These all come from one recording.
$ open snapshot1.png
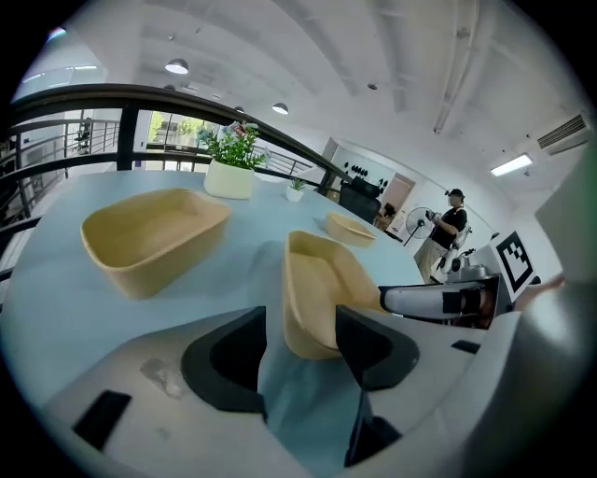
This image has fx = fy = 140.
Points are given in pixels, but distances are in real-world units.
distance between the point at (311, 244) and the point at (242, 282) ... 120 millimetres.
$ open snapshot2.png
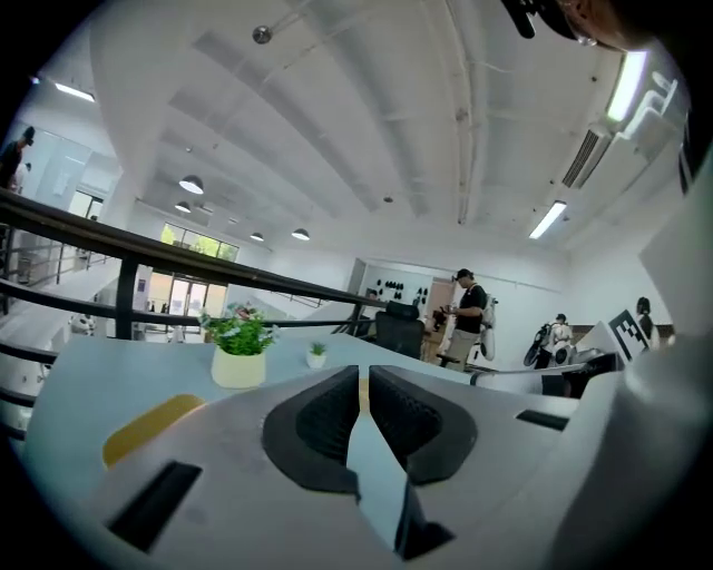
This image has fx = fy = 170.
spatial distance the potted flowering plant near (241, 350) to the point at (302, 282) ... 568 millimetres.
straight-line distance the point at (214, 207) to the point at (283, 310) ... 4360 millimetres.
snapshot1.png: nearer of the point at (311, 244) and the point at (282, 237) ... The point at (311, 244).
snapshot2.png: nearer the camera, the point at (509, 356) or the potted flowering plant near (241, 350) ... The potted flowering plant near (241, 350).
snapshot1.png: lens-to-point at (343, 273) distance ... 199 millimetres.
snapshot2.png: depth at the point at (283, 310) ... 5850 millimetres.
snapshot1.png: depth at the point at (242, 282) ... 148 millimetres.
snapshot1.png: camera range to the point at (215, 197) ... 293 millimetres.
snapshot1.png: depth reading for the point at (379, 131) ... 3131 millimetres.
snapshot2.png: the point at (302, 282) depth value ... 849 millimetres.
